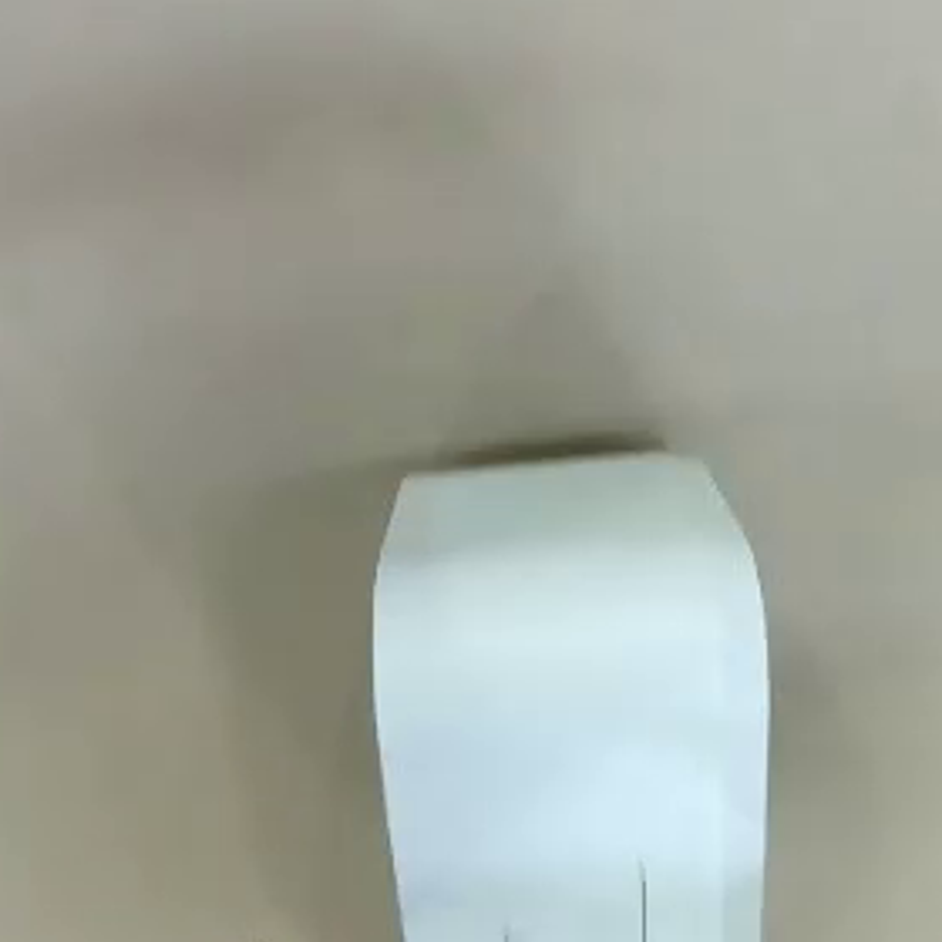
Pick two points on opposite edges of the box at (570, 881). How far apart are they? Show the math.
Actual size ≈ 4.6 cm
Edge pixels: (395, 881), (762, 881)
Size in pixels = 762 - 395 = 367 px
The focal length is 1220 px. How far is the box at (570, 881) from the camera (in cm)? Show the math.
Distance from the camera = focal length · actual size / size in pixels = 1220 · 4.6 / 367 = 15.3 cm
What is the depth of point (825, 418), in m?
0.205
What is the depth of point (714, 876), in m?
0.149
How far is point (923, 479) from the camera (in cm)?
21.0
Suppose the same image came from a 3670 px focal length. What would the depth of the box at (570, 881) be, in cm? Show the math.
Distance from the camera = focal length · actual size / size in pixels = 3670 · 4.6 / 367 = 46.0 cm
